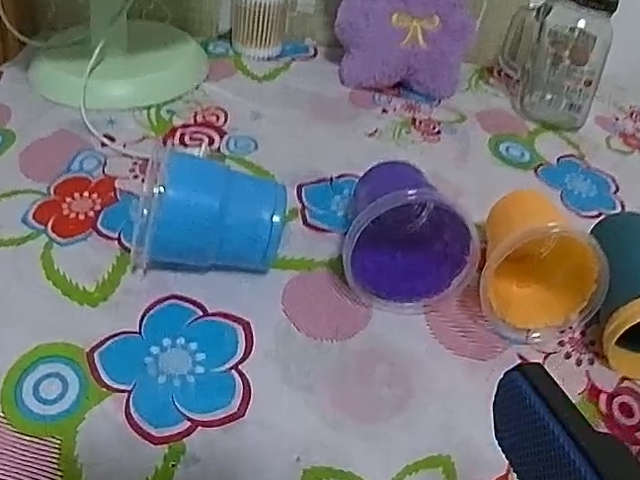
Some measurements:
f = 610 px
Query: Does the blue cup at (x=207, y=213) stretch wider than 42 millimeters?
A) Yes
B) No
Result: A
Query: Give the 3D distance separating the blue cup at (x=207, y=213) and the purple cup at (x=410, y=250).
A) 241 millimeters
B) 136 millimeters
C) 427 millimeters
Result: B
